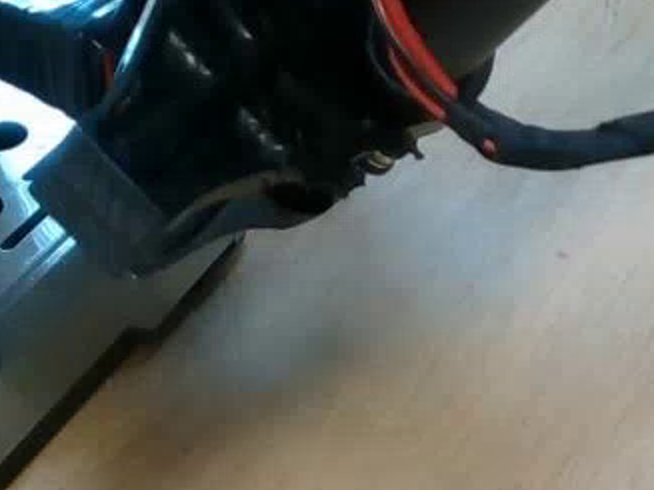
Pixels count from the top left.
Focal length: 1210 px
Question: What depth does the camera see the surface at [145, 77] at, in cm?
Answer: 26.6 centimetres

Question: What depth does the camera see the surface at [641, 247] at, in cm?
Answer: 47.4 centimetres

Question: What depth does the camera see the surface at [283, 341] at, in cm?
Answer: 43.2 centimetres

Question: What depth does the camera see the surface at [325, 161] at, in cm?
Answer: 27.6 centimetres

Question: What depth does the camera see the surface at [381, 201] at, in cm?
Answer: 49.7 centimetres

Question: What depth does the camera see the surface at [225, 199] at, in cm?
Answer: 28.5 centimetres

